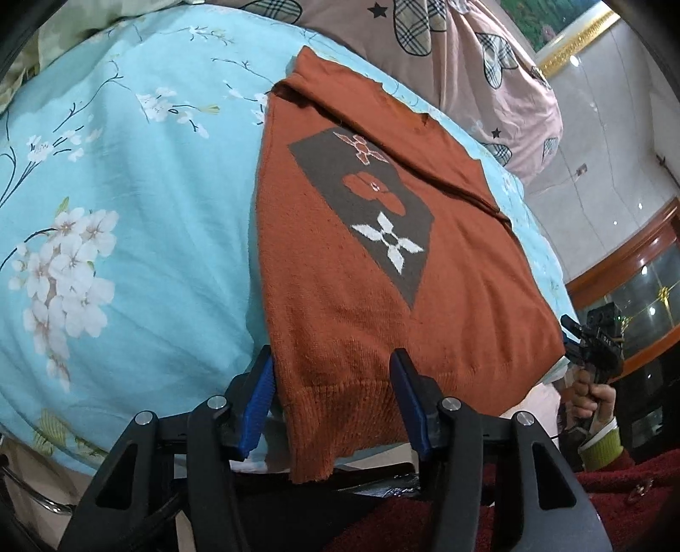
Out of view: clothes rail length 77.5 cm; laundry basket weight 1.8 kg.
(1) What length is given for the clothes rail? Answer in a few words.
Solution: 77.5 cm
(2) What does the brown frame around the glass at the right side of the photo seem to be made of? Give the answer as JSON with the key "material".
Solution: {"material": "wood"}
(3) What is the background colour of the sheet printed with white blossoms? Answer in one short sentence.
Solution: The sheet is light blue.
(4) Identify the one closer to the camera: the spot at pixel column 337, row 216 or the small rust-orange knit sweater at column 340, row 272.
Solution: the small rust-orange knit sweater at column 340, row 272
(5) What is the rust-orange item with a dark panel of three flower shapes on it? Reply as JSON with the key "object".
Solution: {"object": "sweater"}
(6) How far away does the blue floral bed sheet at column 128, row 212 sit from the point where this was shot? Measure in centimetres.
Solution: around 9.4 cm
